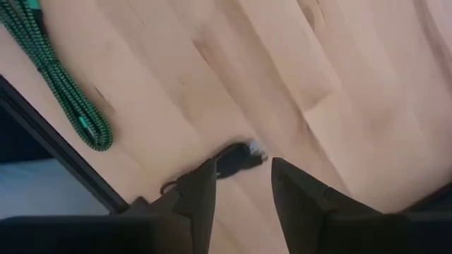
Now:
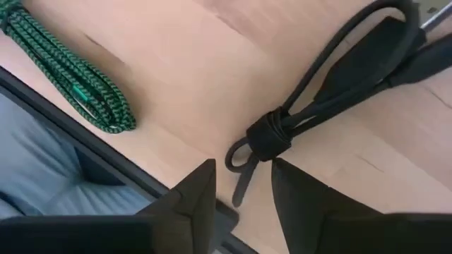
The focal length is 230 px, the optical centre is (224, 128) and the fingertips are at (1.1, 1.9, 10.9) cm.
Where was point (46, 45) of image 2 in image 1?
[70, 89]
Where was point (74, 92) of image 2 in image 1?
[79, 121]
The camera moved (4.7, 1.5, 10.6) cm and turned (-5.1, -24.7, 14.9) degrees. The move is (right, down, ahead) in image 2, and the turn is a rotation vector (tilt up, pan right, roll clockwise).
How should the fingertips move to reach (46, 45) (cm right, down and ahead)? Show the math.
Same point in image 1: (70, 89)
Lens distortion: small
With the camera's turn undone = (70, 89) rotated by (5.1, 24.7, -14.9) degrees = (179, 99)
Shift in x = 179 - 46 = 133 px
Pixels from centre = 179 - 224 = -45 px
Depth = (focal length · move right - pixels from centre · move ahead) / shift = (230 · 4.7 - (-45) · 10.6) / 133 = (1081 - (-477)) / 133 = 1558 / 133 = 11.7 cm
Right of the camera ≈ -9.2 cm
Down from the camera ≈ -4.3 cm
From the fingertips = (right, down, depth) - fingertips = (-9.2, -4.3, 11.7) - (1.1, 1.9, 10.9) = (-10.3, -6.2, 0.8) cm
Between the fingers? no
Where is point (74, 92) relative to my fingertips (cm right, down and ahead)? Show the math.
Same point in image 1: (79, 121)
Lens distortion: small
With the camera's turn undone = (79, 121) rotated by (5.1, 24.7, -14.9) degrees = (193, 123)
Shift in x = 193 - 74 = 119 px
Pixels from centre = 193 - 224 = -31 px
Depth = (focal length · move right - pixels from centre · move ahead) / shift = (230 · 4.7 - (-31) · 10.6) / 119 = (1081 - (-328.6)) / 119 = 1409.6 / 119 = 11.8 cm
Right of the camera = (x - centre x) · depth / focal length = (74 - 224) · 11.8 / 230 = -7.7 cm
Down from the camera = (y - centre y) · depth / focal length = (92 - 128) · 11.8 / 230 = -1.8 cm
From the fingertips = (right, down, depth) - fingertips = (-7.7, -1.8, 11.8) - (1.1, 1.9, 10.9) = (-8.8, -3.7, 0.9) cm
Between the fingers? no
